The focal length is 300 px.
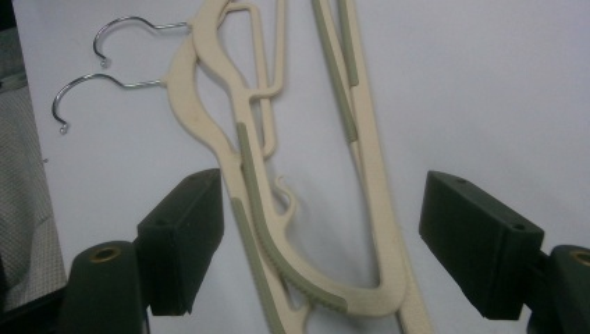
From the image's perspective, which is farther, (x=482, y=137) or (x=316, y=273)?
(x=482, y=137)

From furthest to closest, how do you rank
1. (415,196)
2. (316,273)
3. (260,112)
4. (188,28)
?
(188,28)
(260,112)
(415,196)
(316,273)

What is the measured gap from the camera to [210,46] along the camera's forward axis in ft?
0.733

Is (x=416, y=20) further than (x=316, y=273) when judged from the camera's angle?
Yes

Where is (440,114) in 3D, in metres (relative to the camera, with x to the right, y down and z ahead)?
(0.093, -0.034, 0.191)

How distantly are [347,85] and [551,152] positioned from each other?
0.412 ft

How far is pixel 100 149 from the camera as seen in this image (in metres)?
0.192

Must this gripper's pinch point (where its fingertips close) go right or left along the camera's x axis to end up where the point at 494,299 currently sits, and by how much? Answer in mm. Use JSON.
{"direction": "right", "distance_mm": 37}

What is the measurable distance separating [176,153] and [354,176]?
11.0 cm

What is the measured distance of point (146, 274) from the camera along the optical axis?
2.64 inches

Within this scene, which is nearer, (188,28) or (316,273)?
(316,273)

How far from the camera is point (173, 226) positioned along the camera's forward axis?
6.6 centimetres

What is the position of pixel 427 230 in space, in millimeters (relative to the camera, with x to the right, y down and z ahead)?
(41, 19, 93)

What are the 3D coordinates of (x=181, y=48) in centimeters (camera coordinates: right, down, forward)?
(-8.5, -9.1, 22.7)

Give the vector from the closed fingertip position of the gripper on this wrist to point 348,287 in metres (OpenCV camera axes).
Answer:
(0.016, 0.045, 0.023)

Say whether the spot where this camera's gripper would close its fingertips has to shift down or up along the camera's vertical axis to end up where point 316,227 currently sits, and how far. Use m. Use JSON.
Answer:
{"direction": "down", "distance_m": 0.023}

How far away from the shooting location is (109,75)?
8.64 inches

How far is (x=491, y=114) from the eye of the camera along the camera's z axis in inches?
7.42

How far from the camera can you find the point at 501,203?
7.4cm

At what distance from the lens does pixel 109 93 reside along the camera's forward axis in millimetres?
213

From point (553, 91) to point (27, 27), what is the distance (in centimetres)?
40.1

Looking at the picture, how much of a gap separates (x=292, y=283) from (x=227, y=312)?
36mm

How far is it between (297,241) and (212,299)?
0.050m

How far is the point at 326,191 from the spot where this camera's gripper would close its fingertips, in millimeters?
59

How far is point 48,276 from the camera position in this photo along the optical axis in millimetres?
190

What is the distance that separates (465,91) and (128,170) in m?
0.221

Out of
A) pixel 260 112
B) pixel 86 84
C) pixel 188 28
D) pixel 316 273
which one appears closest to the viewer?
pixel 316 273
